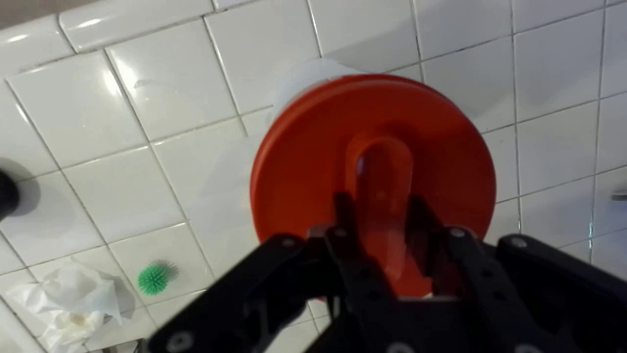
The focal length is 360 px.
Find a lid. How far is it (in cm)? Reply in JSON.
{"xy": [371, 138], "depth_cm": 15.2}
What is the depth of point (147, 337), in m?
0.54
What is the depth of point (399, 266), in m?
0.17
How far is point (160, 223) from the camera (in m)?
0.47
